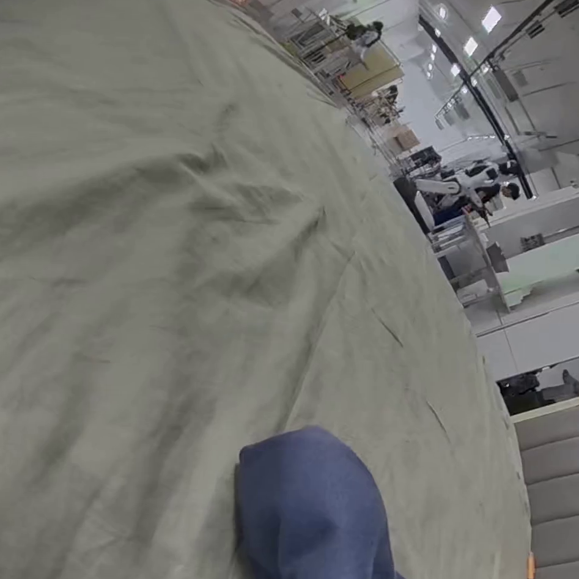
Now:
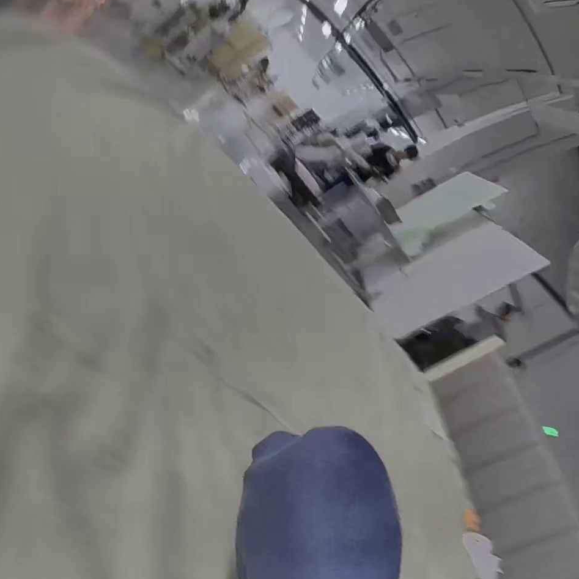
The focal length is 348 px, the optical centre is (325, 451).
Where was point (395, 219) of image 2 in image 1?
[502, 268]
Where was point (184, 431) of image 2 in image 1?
[327, 311]
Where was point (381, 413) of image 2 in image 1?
[481, 423]
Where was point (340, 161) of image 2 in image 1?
[458, 197]
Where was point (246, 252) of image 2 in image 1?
[386, 219]
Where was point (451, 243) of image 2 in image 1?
[551, 300]
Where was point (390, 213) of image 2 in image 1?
[499, 261]
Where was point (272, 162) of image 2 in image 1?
[396, 186]
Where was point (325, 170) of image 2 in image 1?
[442, 206]
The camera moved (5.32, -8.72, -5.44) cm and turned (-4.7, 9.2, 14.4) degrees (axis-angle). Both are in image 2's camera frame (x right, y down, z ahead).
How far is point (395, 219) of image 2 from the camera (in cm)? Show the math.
Same point in image 1: (502, 268)
Lens distortion: too large to triangulate
Depth by eye ≈ 319.6 cm
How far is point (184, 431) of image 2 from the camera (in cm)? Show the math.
Same point in image 1: (327, 311)
Lens distortion: too large to triangulate
Depth by eye ≈ 26.1 cm
